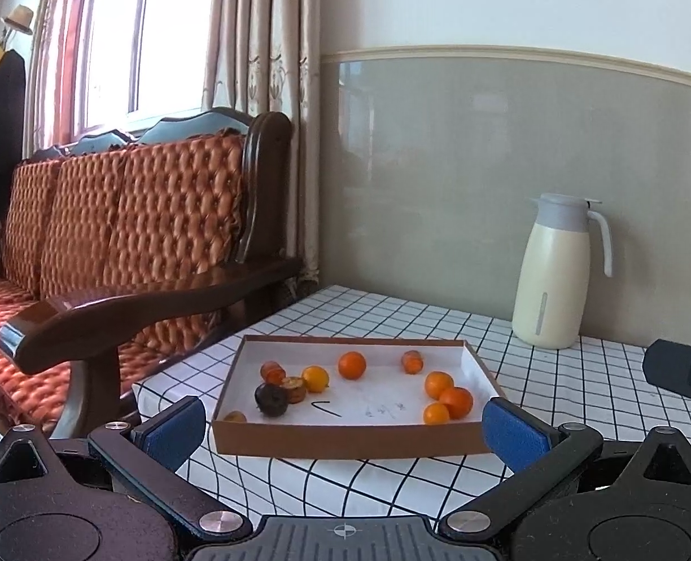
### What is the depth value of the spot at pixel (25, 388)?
Roughly 62.0 cm from the viewpoint.

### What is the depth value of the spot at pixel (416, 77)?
Roughly 83.9 cm from the viewpoint.

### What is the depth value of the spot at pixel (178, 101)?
Roughly 130.9 cm from the viewpoint.

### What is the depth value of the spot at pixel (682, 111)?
Roughly 58.3 cm from the viewpoint.

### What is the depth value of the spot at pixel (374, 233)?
Roughly 96.9 cm from the viewpoint.

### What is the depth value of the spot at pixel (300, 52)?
Roughly 89.4 cm from the viewpoint.

